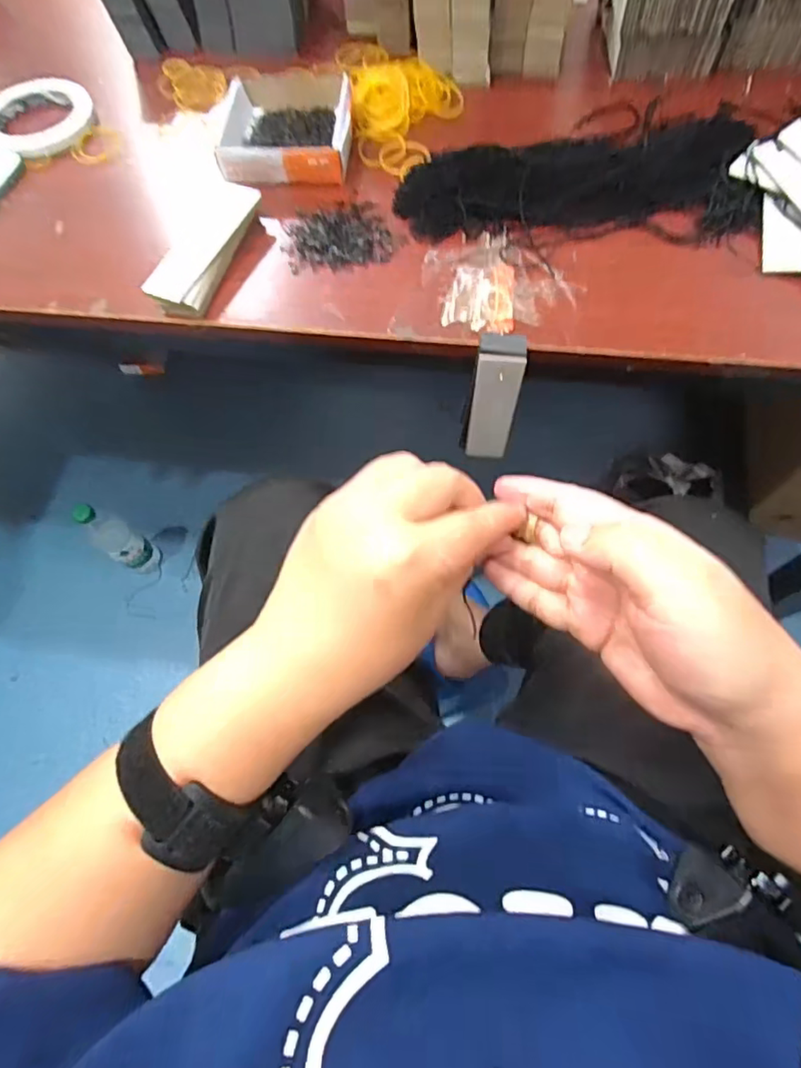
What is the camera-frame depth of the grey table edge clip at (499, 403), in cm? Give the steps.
Opposite edges: (506, 334), (485, 458)
Actual size across the view ≈ 9.8 cm
Size in the image = sqrt((506 - 485)^2 + (458 - 334)^2) = 126 px
Focal length ≈ 550 px
Depth = focal length * actual size / size in the image = 550 * 9.8 / 126 = 42.8 cm
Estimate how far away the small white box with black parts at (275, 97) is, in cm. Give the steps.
Opposite edges: (216, 144), (352, 144)
Actual size across the view ≈ 11.9 cm
Size in the image = 352 - 216 = 136 px
Depth = focal length * actual size / size in the image = 550 * 11.9 / 136 = 48.1 cm
